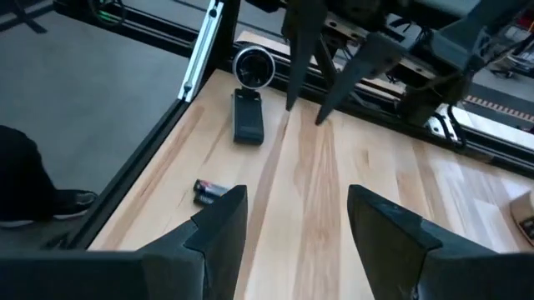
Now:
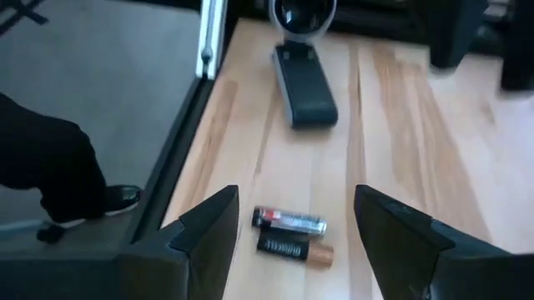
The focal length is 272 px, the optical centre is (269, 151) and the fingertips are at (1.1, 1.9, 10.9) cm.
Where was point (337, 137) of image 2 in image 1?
[262, 153]
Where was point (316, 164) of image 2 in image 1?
[243, 167]
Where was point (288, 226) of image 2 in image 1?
[215, 191]
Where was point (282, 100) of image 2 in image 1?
[231, 123]
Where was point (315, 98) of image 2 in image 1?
[252, 125]
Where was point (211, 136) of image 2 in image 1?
[179, 137]
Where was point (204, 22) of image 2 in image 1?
[190, 65]
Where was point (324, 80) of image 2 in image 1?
[261, 115]
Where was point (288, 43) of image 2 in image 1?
[244, 90]
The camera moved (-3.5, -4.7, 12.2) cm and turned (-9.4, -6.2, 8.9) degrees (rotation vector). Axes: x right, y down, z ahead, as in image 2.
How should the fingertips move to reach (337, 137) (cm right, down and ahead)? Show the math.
Same point in image 1: (262, 153)
Lens distortion: small
With the camera's turn undone = (262, 153) rotated by (9.4, 6.2, -8.9) degrees = (288, 107)
Shift in x = 288 - 337 = -49 px
Pixels from centre = 288 - 269 = 19 px
Depth = (focal length * move right - pixels from centre * move ahead) / shift = (272 * (-3.5) - 19 * 12.2) / (-49) = (-952 - 231.8) / (-49) = -1183.8 / (-49) = 24.2 cm
Right of the camera = (x - centre x) * depth / focal length = (337 - 269) * 24.2 / 272 = 6.0 cm
Down from the camera = (y - centre y) * depth / focal length = (137 - 151) * 24.2 / 272 = -1.2 cm
From the fingertips = (right, down, depth) - fingertips = (6.0, -1.2, 24.2) - (1.1, 1.9, 10.9) = (4.9, -3.1, 13.3) cm
If I closed now, would that point be between the fingertips? no
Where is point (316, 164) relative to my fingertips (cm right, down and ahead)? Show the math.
Same point in image 1: (243, 167)
Lens distortion: small
With the camera's turn undone = (243, 167) rotated by (9.4, 6.2, -8.9) degrees = (272, 124)
Shift in x = 272 - 316 = -44 px
Pixels from centre = 272 - 269 = 3 px
Depth = (focal length * move right - pixels from centre * move ahead) / shift = (272 * (-3.5) - 3 * 12.2) / (-44) = (-952 - 36.6) / (-44) = -988.6 / (-44) = 22.5 cm
Right of the camera = (x - centre x) * depth / focal length = (316 - 269) * 22.5 / 272 = 3.9 cm
Down from the camera = (y - centre y) * depth / focal length = (164 - 151) * 22.5 / 272 = 1.1 cm
From the fingertips = (right, down, depth) - fingertips = (3.9, 1.1, 22.5) - (1.1, 1.9, 10.9) = (2.8, -0.8, 11.6) cm
If I closed now, would that point be between the fingertips? no
